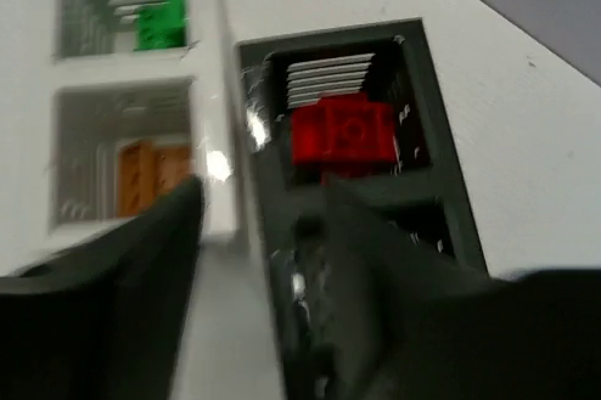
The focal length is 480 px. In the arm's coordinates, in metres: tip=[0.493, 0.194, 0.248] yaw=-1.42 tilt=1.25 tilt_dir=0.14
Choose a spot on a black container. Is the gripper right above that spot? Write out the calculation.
Black container: pixel (382, 60)
Spot straight below the gripper: (266, 232)
Offset right in the picture: about 0.066 m
Offset up in the picture: about 0.101 m
Picture right, in the arm's axes = (cos(yaw), sin(yaw)) = (cos(-1.42), sin(-1.42)) = (0.150, -0.989)
Picture up, in the arm's axes = (-sin(yaw), cos(yaw)) = (0.989, 0.150)
Move = offset right * picture right + offset up * picture up = 0.066 * (0.150, -0.989) + 0.101 * (0.989, 0.150) = (0.110, -0.050) m
Target = tip + move = (0.493, 0.194) + (0.110, -0.050) = (0.603, 0.144) m
Length of the move = sqrt(0.110^2 + (-0.050)^2) = 0.121 m
Lined up (within 0.02 m)? 0.121 >= 0.02, so no
